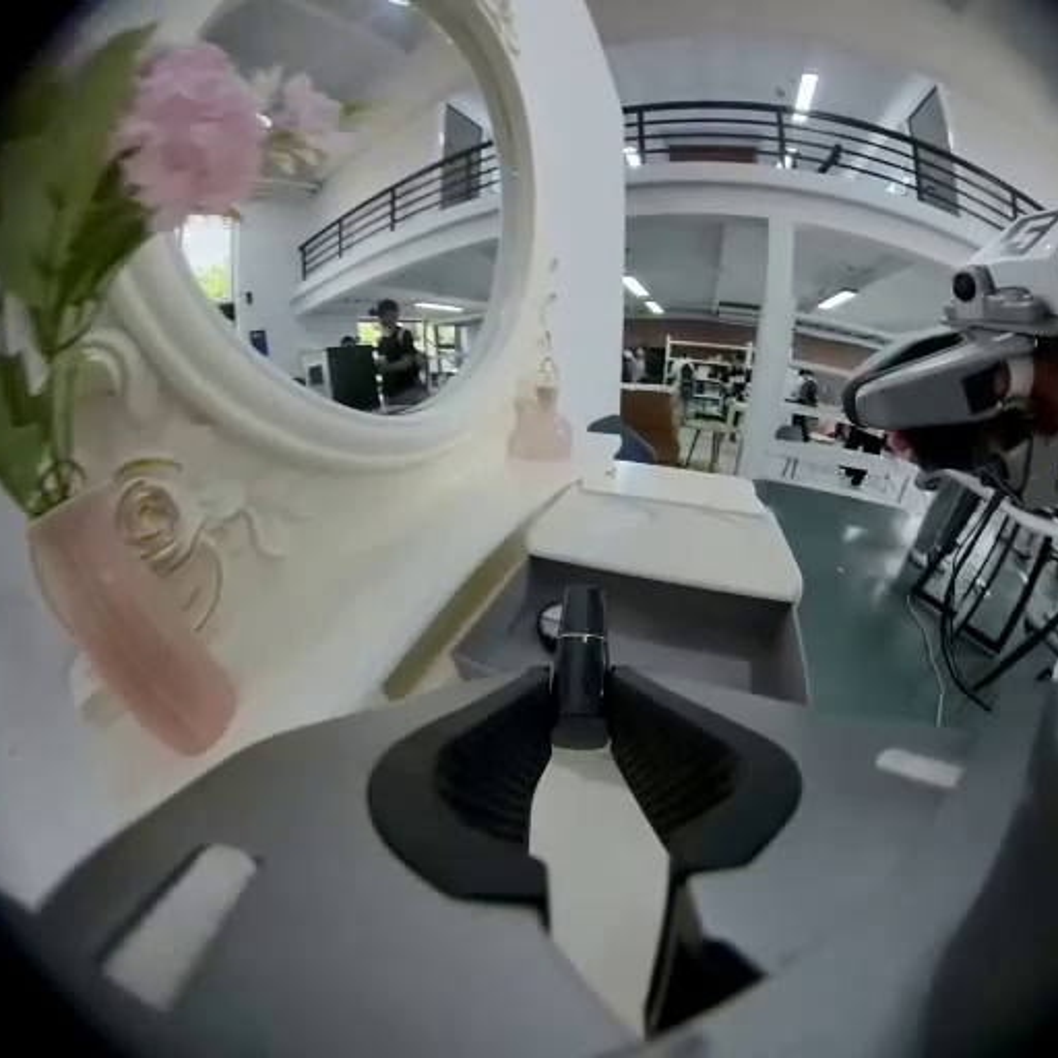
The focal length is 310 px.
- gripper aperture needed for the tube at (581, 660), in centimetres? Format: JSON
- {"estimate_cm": 1.9}
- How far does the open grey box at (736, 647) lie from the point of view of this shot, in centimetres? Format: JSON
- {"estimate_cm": 25.3}
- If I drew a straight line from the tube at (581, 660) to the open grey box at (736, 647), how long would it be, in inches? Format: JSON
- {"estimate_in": 8.5}
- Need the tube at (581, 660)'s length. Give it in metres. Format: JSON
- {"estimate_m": 0.058}
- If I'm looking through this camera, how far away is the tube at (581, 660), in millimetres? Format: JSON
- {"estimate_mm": 104}
